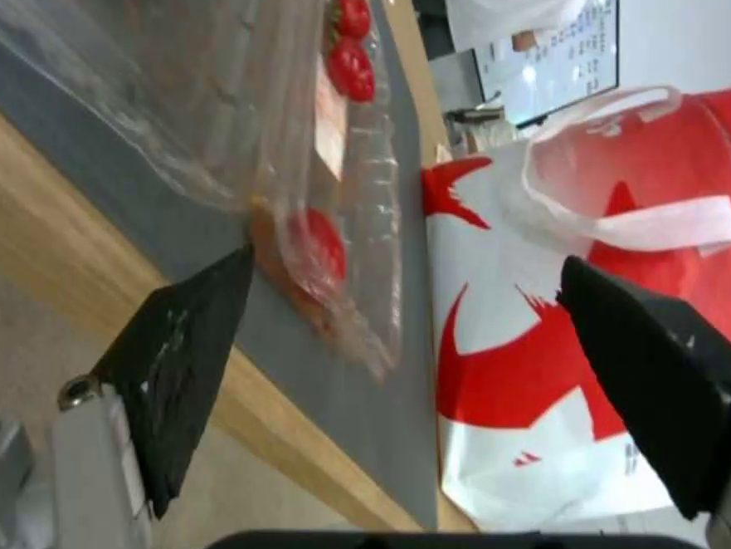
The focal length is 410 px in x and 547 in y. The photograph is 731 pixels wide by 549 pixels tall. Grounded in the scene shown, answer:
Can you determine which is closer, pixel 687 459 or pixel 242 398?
pixel 687 459

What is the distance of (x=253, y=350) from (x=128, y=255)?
0.050 metres

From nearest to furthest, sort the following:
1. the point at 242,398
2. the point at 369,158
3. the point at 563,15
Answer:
1. the point at 242,398
2. the point at 369,158
3. the point at 563,15

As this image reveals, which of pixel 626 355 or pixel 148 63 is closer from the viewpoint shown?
pixel 626 355

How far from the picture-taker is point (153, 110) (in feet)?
0.392

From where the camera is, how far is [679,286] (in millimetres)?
279

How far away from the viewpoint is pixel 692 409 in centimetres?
7.8

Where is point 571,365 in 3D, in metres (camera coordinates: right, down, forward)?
(0.158, 0.052, 0.305)

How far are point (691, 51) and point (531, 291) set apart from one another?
315.7 cm

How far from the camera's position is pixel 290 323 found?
0.554 ft

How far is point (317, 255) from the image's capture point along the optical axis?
0.472 feet

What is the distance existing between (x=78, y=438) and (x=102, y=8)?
0.088 m

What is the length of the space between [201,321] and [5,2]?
0.215ft

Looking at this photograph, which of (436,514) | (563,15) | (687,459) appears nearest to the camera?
(687,459)

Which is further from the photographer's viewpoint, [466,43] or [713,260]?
[466,43]

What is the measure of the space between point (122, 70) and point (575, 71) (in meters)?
3.400

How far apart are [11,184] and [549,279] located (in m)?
0.333

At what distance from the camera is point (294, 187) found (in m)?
0.138

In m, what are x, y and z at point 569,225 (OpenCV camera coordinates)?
(0.157, -0.028, 0.305)

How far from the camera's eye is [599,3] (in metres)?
2.595

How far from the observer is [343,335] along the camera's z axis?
171mm

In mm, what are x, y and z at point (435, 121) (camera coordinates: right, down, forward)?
(126, -206, 723)

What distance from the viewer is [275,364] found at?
155mm
